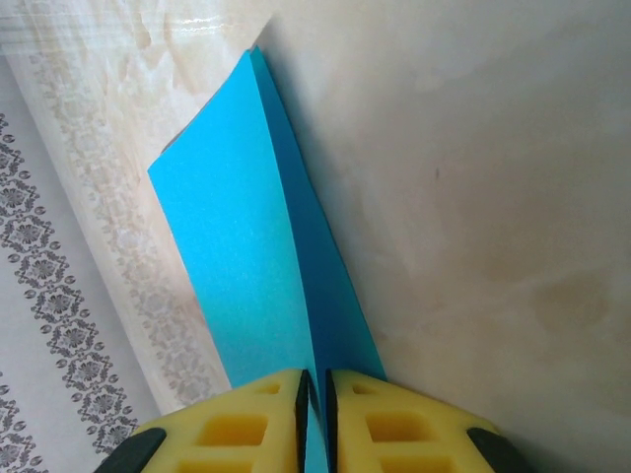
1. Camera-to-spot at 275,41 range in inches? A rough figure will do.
roughly 3in
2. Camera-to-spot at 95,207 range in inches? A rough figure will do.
roughly 15in
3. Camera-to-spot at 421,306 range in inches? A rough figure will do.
roughly 3in
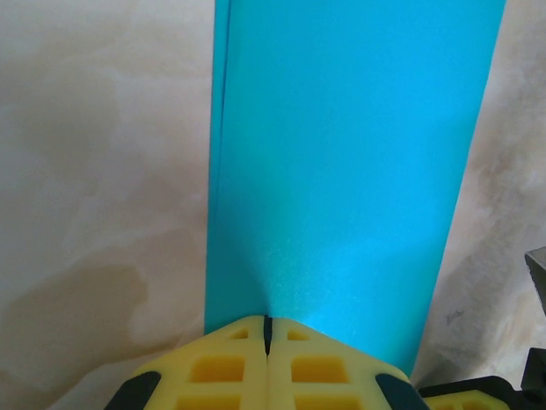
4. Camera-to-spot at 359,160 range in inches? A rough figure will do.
roughly 4in
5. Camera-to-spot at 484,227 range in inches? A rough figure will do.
roughly 6in
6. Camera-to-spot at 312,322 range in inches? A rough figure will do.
roughly 4in
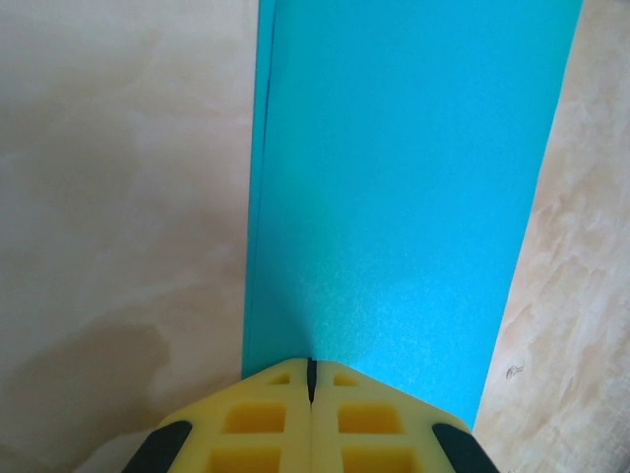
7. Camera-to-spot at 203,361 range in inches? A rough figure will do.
roughly 3in
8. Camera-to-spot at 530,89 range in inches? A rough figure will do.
roughly 5in
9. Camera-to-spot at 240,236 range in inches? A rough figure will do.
roughly 3in
